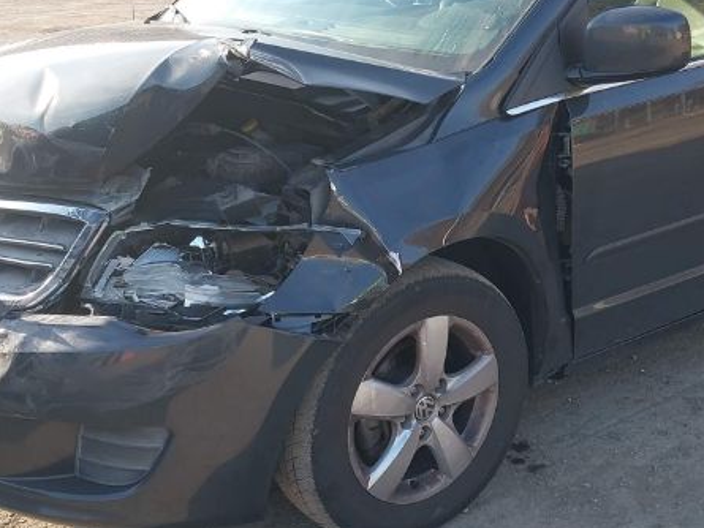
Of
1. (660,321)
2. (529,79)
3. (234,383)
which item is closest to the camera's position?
(234,383)

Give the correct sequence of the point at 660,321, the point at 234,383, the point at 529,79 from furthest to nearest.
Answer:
the point at 660,321
the point at 529,79
the point at 234,383

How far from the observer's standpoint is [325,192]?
2790 millimetres

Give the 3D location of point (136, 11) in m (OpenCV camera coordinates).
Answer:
(-3.78, -4.46, 19.06)

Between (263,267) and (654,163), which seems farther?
(654,163)

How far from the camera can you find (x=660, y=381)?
13.5ft

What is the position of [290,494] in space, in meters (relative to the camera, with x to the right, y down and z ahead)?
(-0.16, 0.61, 2.92)

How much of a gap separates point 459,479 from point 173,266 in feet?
3.54

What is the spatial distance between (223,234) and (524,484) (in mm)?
1322

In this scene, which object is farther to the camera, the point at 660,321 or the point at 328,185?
the point at 660,321

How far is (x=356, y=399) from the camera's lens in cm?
286

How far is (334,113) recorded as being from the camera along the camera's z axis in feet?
9.94

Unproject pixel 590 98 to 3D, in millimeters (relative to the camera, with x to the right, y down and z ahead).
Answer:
(735, -509, 3216)

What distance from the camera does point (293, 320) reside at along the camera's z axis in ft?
8.74

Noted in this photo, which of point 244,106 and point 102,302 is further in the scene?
point 244,106

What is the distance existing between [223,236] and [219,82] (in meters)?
0.46

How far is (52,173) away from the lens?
9.17ft

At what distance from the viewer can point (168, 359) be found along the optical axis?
2573mm

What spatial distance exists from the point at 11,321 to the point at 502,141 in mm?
1381

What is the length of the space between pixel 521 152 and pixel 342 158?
0.56 m

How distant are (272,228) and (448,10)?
42.6 inches

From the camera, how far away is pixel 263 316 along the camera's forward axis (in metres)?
2.64

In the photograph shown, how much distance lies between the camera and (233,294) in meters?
2.69
